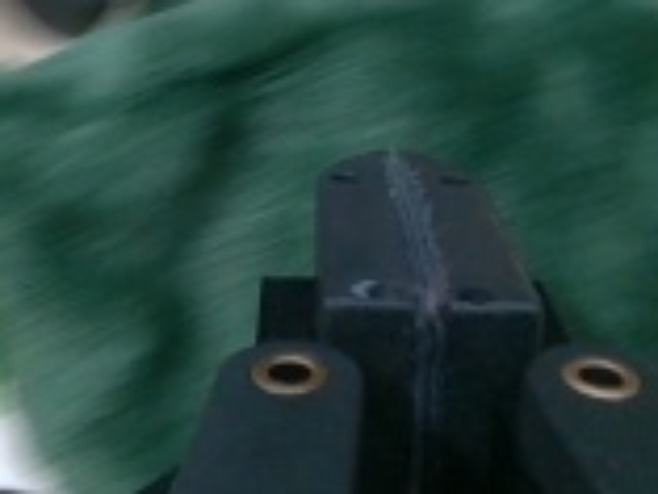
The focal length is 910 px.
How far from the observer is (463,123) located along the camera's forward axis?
0.430 feet

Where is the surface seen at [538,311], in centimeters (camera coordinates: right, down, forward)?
(1.7, 0.5, 7.6)

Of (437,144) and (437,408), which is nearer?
(437,408)

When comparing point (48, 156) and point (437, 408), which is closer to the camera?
point (437, 408)

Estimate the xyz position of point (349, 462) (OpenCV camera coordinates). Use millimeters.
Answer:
(1, 14, 62)

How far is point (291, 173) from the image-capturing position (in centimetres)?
13.1

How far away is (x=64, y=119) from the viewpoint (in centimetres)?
13.6

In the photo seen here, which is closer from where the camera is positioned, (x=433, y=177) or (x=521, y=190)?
(x=433, y=177)

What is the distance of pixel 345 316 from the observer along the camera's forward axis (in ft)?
0.25

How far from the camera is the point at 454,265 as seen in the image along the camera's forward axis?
3.23 inches

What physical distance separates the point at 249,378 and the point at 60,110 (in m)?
0.08

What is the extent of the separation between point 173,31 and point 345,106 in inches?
1.16

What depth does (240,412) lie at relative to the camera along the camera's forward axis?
0.07 meters

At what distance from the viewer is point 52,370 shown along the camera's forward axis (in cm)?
13.8

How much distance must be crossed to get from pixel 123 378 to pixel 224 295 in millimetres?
18

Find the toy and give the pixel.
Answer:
(400,56)

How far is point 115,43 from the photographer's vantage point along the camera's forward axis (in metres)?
0.14
